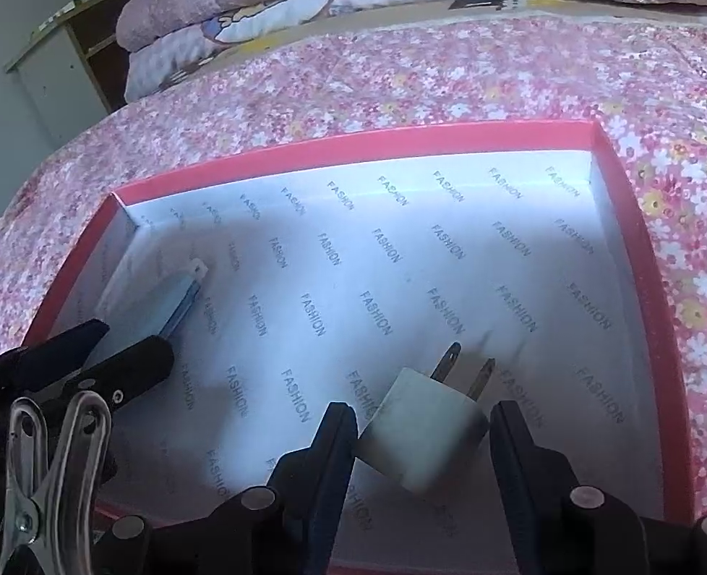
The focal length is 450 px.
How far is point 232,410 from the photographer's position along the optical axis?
0.166 m

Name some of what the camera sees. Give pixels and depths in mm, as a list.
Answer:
- white wall charger [425,435]: 107 mm

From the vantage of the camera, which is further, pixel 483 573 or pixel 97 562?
pixel 483 573

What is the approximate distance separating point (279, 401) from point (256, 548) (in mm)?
95

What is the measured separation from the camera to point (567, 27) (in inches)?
12.98

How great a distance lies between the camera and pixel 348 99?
1.017 feet

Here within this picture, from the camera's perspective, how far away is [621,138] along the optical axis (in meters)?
0.179

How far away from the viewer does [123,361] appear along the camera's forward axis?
0.156 metres

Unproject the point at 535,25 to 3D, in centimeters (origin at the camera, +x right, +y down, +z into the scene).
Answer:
(16.4, -25.5, 34.8)

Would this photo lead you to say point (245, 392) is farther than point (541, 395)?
Yes

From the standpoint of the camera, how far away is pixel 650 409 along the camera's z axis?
0.380ft

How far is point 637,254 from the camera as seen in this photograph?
12.6 centimetres

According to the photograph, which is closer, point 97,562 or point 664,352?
point 97,562

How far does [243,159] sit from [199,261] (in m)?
0.059

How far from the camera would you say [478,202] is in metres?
0.192

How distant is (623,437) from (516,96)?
0.210 meters

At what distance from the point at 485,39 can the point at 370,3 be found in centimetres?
32.7

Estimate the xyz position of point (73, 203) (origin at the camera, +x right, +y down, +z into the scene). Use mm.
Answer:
(-255, -75, 339)
